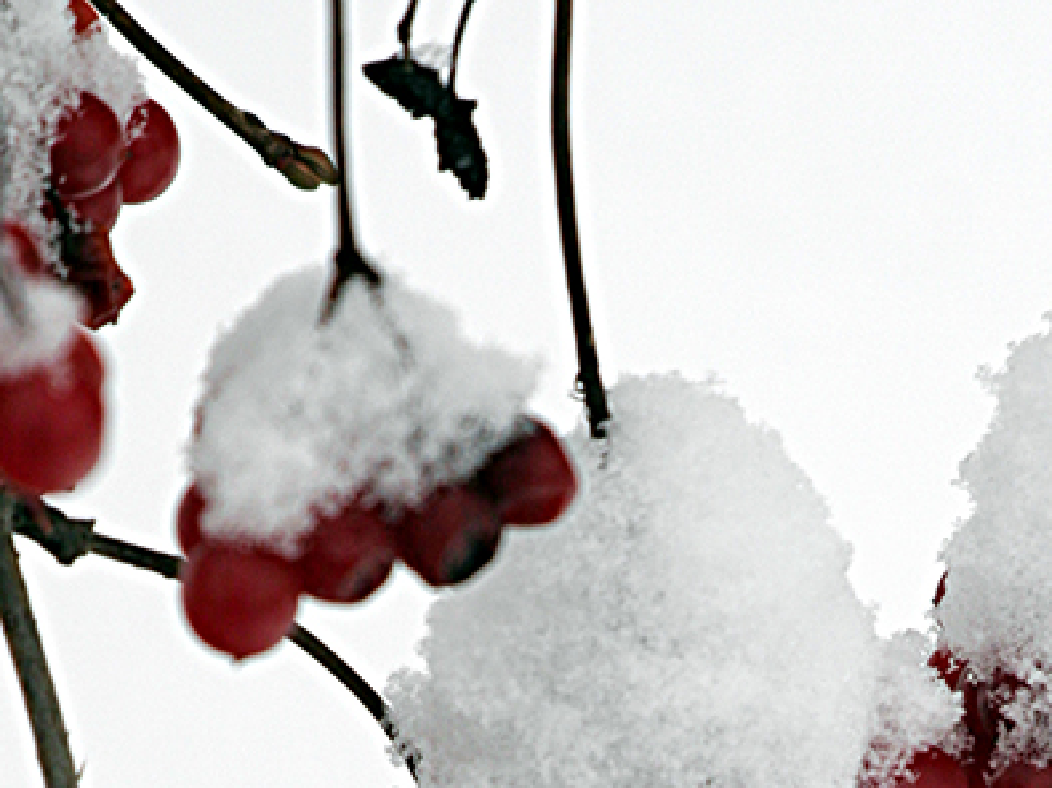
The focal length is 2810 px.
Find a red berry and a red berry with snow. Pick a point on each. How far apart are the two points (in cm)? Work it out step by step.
Red berry: at (46, 421), depth ~ 18.8 cm
Red berry with snow: at (238, 597), depth ~ 19.4 cm
Difference across the image ~ 1.7 cm
Depth difference = 19.4 - 18.8 = 0.6 cm
Straight-line distance = sqrt(difference across the image**2 + depth difference**2) = sqrt(1.7**2 + 0.6**2) = 1.8 cm
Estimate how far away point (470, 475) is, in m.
0.200
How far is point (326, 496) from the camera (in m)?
0.196
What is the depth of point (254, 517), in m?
0.193
